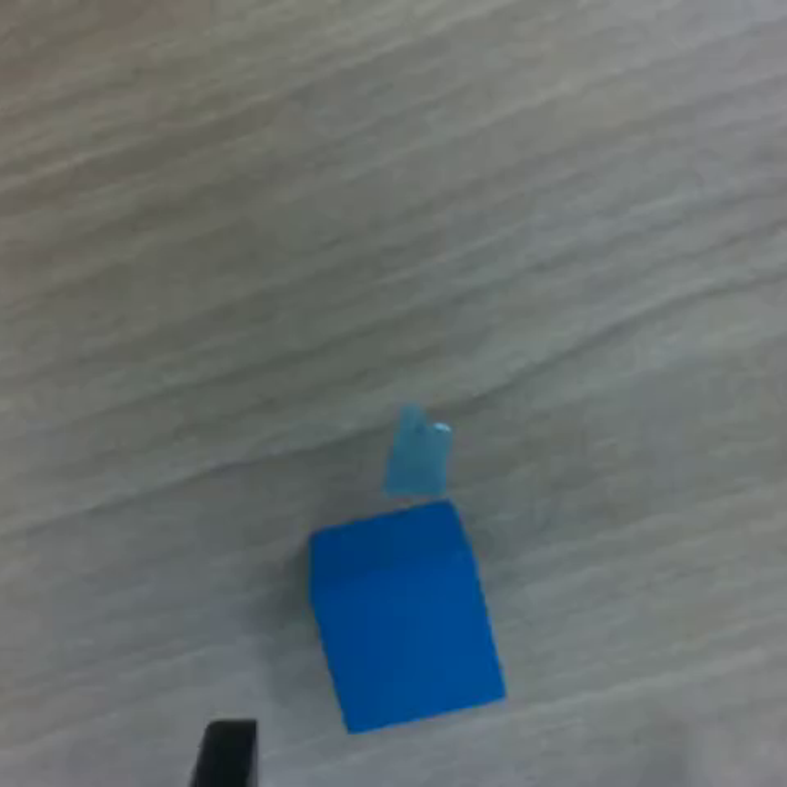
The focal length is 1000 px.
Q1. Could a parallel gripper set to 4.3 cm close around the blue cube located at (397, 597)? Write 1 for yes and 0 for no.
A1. 1

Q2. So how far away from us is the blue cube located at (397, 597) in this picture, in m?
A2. 0.150 m

